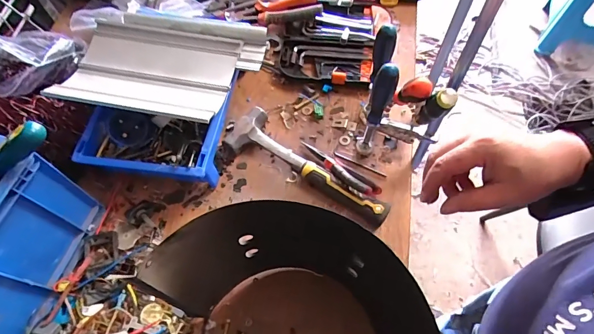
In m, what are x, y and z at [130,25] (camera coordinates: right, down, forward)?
(-0.276, -0.235, 0.622)

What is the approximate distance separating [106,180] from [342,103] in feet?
1.422

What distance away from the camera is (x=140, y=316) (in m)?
0.522

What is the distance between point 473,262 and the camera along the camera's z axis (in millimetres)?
1174

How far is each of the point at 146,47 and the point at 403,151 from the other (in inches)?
18.20

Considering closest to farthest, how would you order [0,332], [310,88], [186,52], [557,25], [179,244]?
[179,244], [0,332], [186,52], [310,88], [557,25]

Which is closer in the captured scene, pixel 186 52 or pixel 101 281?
pixel 101 281

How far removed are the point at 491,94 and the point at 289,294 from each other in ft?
3.969

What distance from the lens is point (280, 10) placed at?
74.4cm

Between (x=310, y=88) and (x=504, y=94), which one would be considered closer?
(x=310, y=88)

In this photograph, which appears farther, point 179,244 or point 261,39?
point 261,39

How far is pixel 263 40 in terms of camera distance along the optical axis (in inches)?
24.89

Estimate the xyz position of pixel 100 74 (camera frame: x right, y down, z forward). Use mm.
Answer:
(-310, -146, 590)

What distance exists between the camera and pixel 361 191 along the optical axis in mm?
581

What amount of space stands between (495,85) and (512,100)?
9.3 cm

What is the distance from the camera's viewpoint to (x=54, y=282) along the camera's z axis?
544 mm

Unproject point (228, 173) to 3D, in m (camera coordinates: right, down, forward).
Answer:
(-0.117, 0.012, 0.638)

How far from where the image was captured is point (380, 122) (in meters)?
0.576

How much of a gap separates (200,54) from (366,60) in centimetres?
31.0

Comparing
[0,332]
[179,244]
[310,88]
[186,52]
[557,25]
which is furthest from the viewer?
[557,25]

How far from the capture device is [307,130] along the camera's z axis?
0.669 metres

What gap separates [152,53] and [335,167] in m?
0.351

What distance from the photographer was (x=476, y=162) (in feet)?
1.057
